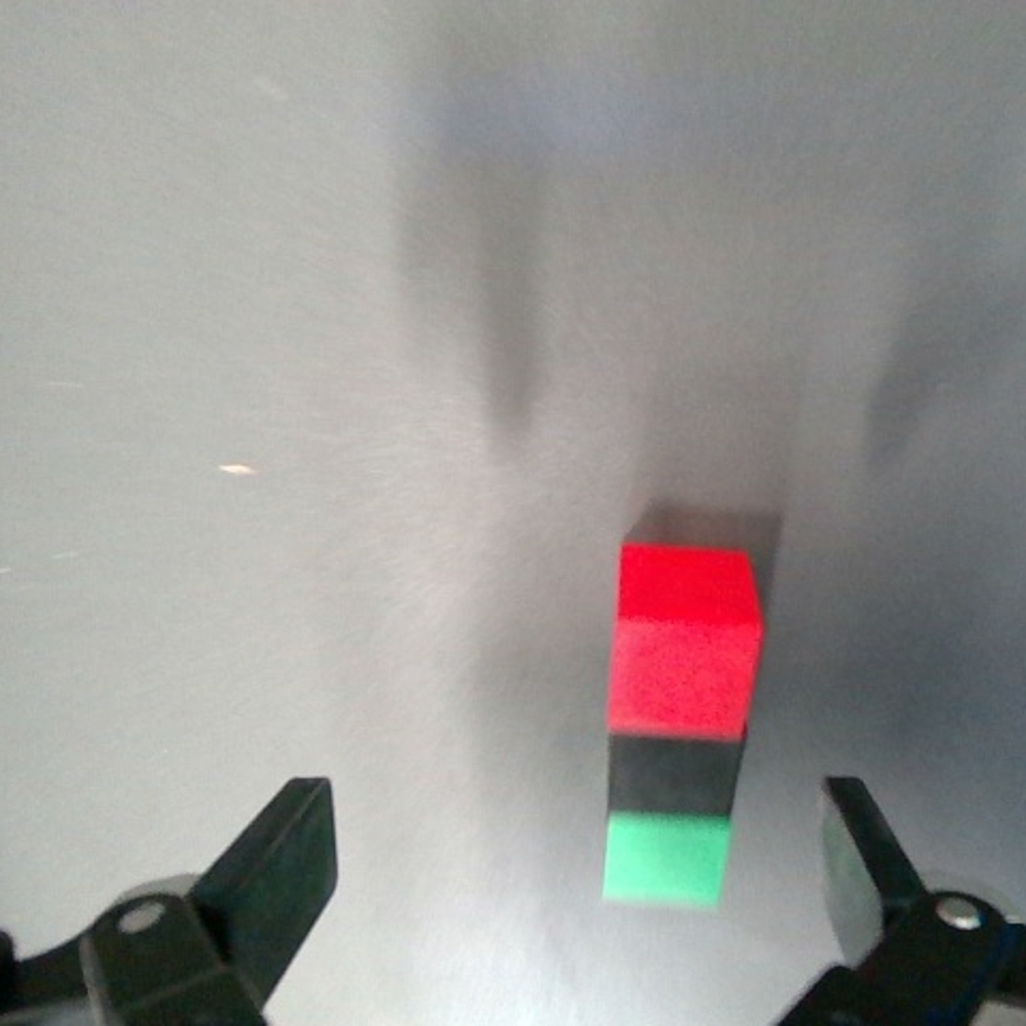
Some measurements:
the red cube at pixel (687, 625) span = 4.9 cm
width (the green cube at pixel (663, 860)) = 3.5 cm
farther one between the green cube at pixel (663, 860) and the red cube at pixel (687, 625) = The green cube
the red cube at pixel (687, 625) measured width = 3.4 cm
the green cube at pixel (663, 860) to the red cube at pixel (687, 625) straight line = 8.5 cm
